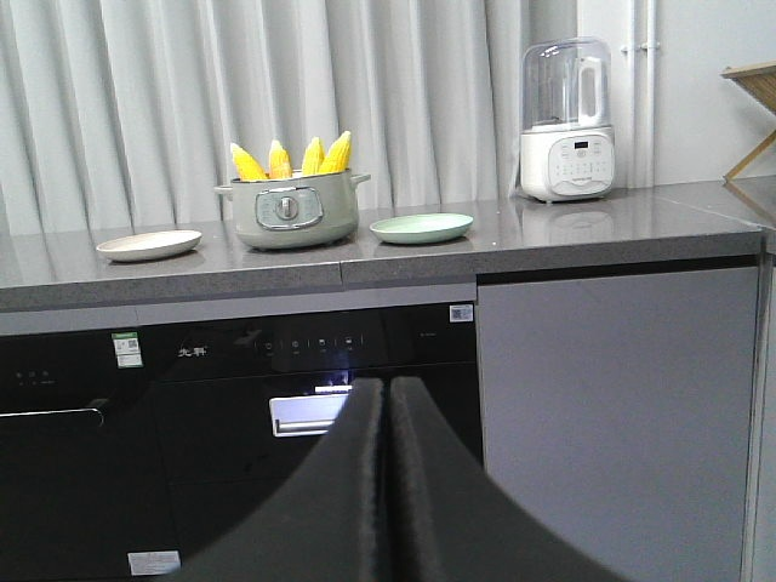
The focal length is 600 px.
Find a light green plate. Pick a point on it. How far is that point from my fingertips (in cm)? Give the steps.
Where the fingertips would meet: at (389, 421), depth ≈ 12.0 cm
Light green plate: at (421, 233), depth ≈ 107.2 cm
Forward = object depth − fingertip depth = 107.2 − 12.0 = 95.2 cm
Right of the fingertips ≈ 5.8 cm
Down from the fingertips ≈ -9.9 cm
Straight-line distance = √(forward² + right² + down²) = √(95.2² + 5.8² + (-9.9)²) = 95.9 cm
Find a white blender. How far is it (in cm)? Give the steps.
Pixel: (566, 138)
Edges: (567, 39), (567, 199)
Apparent size = 199 − 39 = 160 px
Real size ≈ 36.8 cm
Depth = focal length × real size / apparent size = 600 × 36.8 / 160 = 138.0 cm
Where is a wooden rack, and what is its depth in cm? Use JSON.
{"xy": [755, 79], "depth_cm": 141.1}
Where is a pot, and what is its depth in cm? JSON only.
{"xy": [300, 211], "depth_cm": 109.6}
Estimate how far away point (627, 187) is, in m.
1.608
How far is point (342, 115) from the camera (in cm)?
160.8
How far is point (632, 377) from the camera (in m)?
1.066
